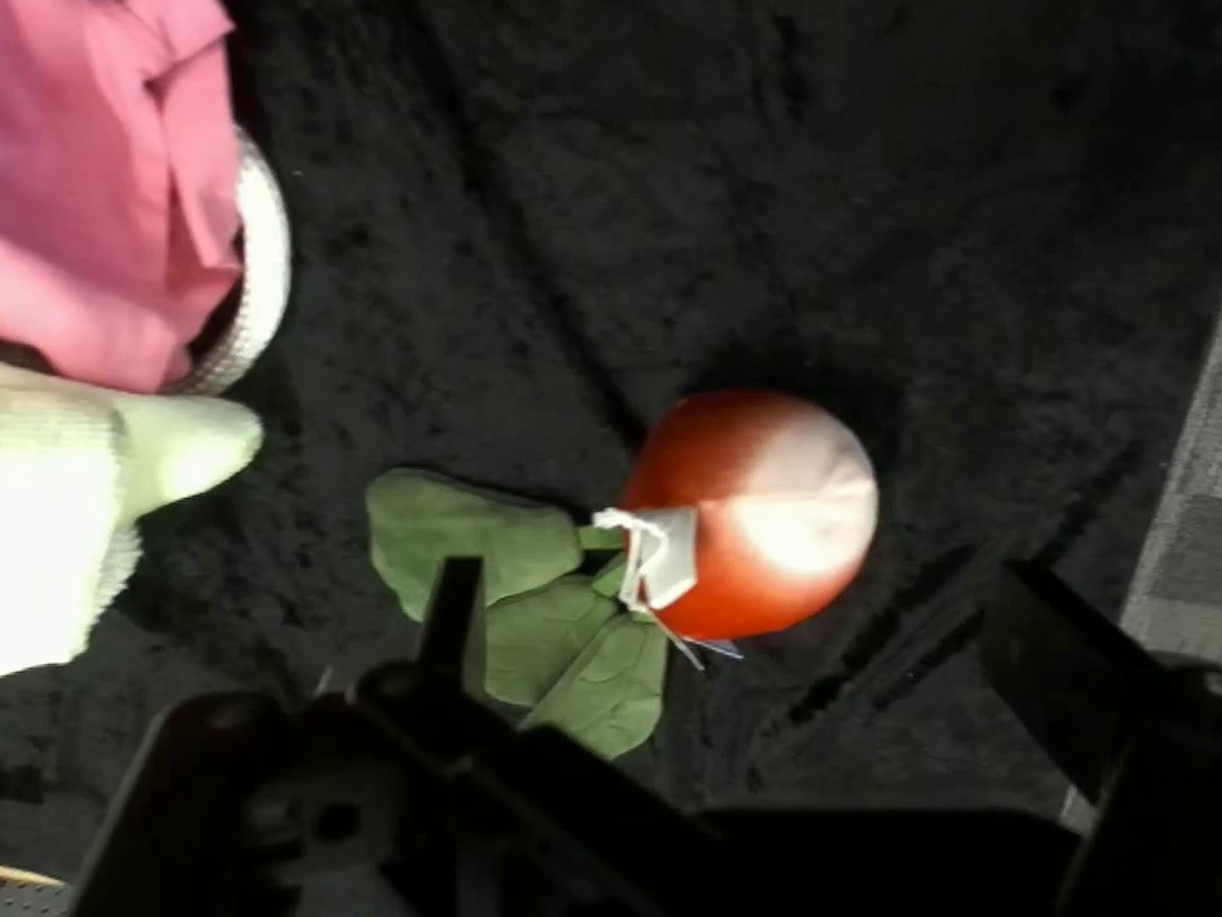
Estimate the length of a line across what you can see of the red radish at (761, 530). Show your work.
Physical size ≈ 7.2 cm
Edges: (713, 392), (794, 624)
Size in pixels = √((794 - 713)² + (624 - 392)²) = 246 px
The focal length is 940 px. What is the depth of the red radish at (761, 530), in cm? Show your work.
Distance = focal length · physical size / size in pixels = 940 · 7.2 / 246 = 27.5 cm
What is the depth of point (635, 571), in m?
0.270
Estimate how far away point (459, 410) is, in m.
0.334
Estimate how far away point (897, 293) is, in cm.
28.4
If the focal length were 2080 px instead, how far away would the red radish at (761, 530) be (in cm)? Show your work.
Distance = focal length · physical size / size in pixels = 2080 · 7.2 / 246 = 60.9 cm
